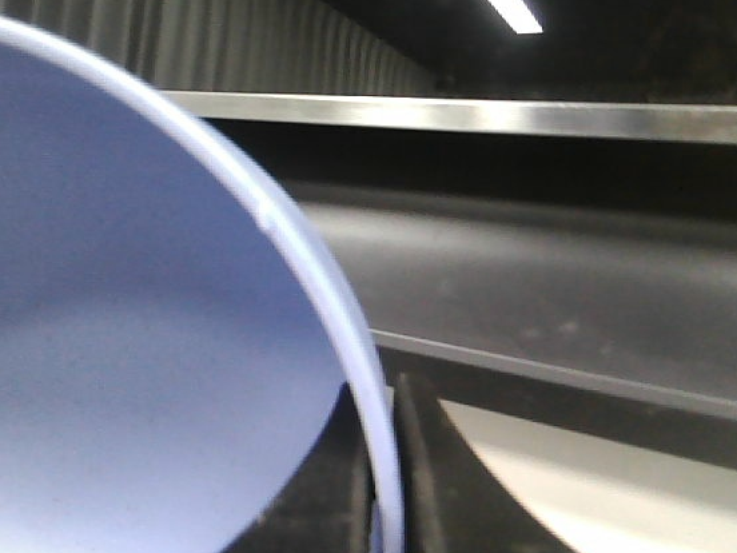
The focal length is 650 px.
the point at [736, 533] camera range	31.7 centimetres
which nearer the point at [720, 397] vs the point at [206, 358]	the point at [206, 358]
range the point at [291, 230] to the point at [720, 397]	25.1 centimetres
the point at [24, 83]/the point at [576, 123] farther from lens	the point at [576, 123]
